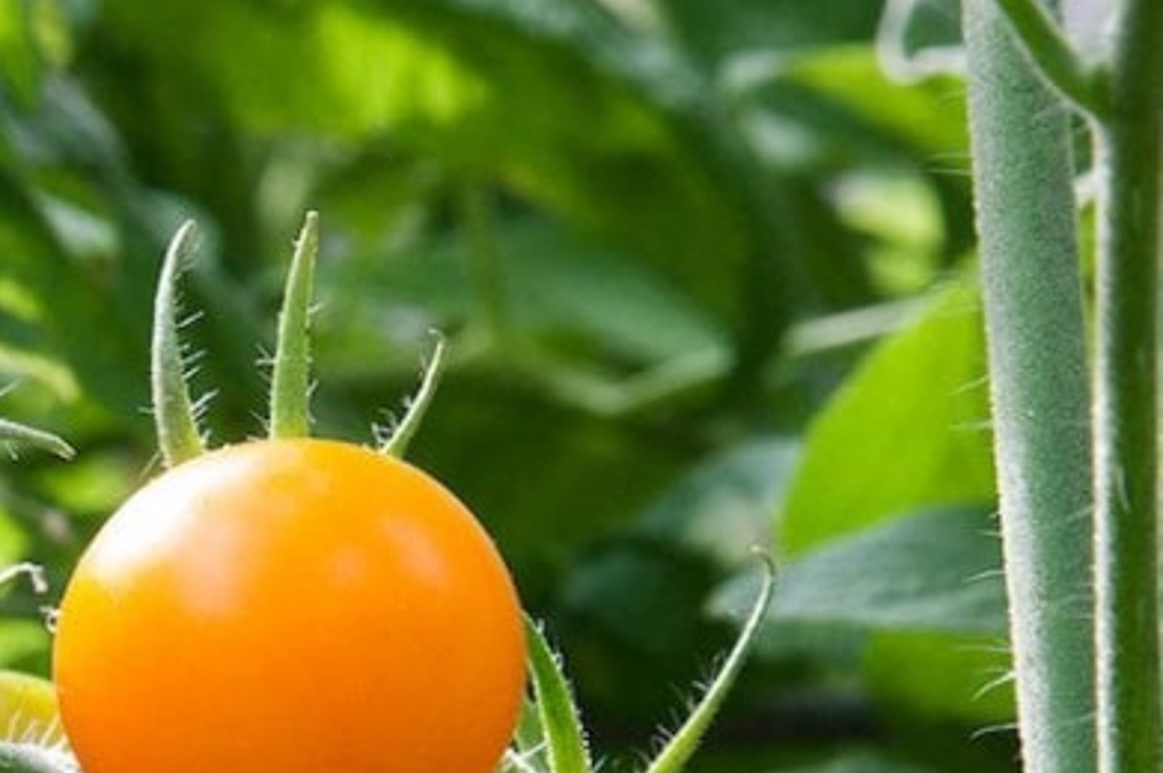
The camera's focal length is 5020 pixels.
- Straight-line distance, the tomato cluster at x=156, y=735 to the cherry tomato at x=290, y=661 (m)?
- Just about 0.010 m.
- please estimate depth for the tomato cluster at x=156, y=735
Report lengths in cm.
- The depth is 29.4 cm.
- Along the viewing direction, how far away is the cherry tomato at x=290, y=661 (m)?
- About 0.290 m from the camera.
